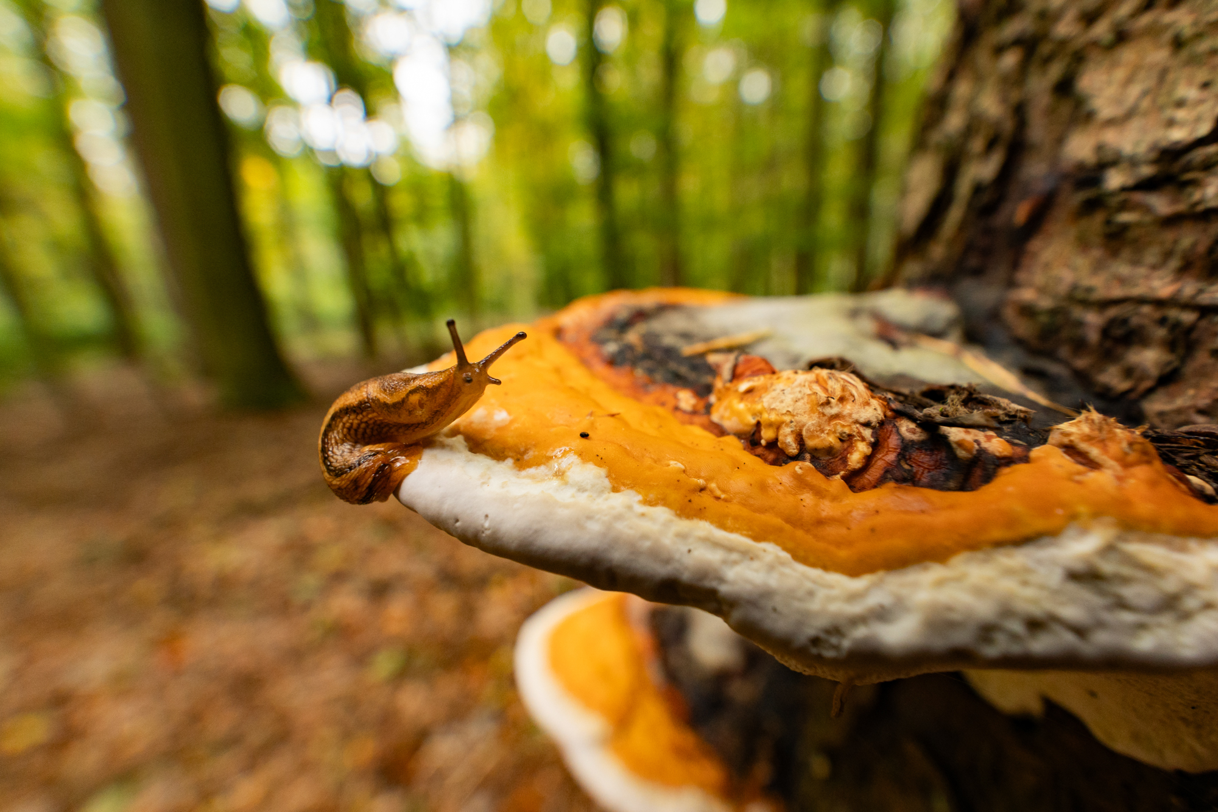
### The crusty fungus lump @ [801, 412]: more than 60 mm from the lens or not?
yes

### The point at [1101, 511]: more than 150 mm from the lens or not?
no

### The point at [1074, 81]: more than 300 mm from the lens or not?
no

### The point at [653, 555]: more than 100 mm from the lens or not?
no

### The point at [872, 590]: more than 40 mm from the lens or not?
yes

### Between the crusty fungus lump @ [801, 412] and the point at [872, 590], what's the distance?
Around 2.9 cm, point to point.

